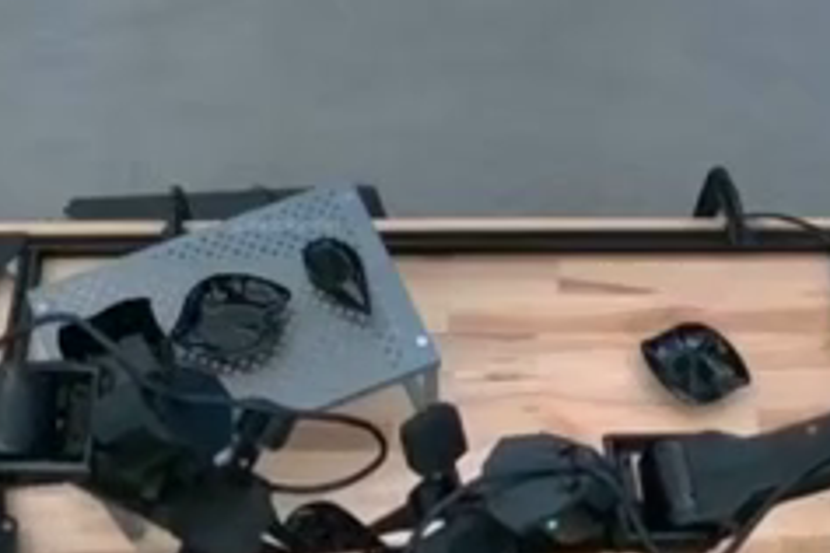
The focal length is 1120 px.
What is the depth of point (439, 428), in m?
0.79
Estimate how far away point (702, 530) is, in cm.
72.4
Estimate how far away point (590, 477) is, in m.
0.68
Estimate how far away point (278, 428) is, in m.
0.81
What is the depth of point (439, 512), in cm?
79.6
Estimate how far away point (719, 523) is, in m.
0.71
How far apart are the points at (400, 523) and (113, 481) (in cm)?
20.7
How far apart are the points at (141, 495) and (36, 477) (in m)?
0.08
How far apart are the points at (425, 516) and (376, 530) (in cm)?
5.1
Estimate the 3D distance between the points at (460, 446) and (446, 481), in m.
0.03
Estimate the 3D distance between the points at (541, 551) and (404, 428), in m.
0.13
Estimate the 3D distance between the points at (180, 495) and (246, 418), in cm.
8.5
